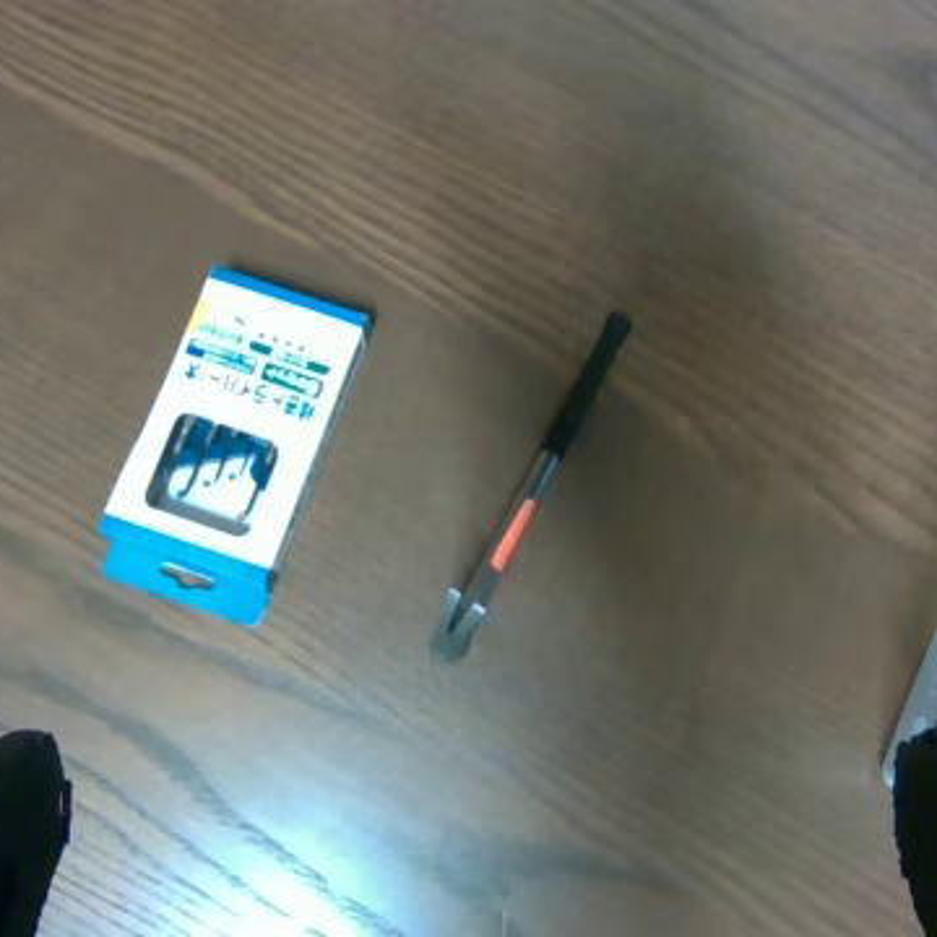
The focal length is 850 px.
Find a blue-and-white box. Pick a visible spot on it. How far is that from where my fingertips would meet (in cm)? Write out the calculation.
Where the fingertips would meet: pixel (476, 768), depth ≈ 9.5 cm
Blue-and-white box: pixel (235, 433), depth ≈ 37.7 cm
Forward = object depth - fingertip depth = 37.7 - 9.5 = 28.2 cm
Right of the fingertips ≈ -11.0 cm
Down from the fingertips ≈ -5.0 cm
Straight-line distance = √(forward² + right² + down²) = √(28.2² + (-11.0)² + (-5.0)²) = 30.7 cm
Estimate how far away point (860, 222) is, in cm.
44.2
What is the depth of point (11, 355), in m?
0.40
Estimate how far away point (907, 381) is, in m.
0.42
